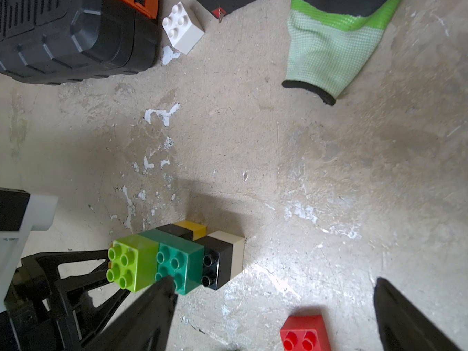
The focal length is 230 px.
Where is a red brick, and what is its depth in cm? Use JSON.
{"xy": [306, 342], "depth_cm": 17.8}
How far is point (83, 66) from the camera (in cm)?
26.0
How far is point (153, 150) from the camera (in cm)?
28.5
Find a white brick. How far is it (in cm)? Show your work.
Pixel: (183, 26)
Opposite edges: (170, 42), (193, 13)
Apparent size = sqrt((193 - 170)^2 + (42 - 13)^2) = 37 px
True size ≈ 3.7 cm
Distance from the camera = focal length * true size / apparent size = 230 * 3.7 / 37 = 23.0 cm
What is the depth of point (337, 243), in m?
0.188
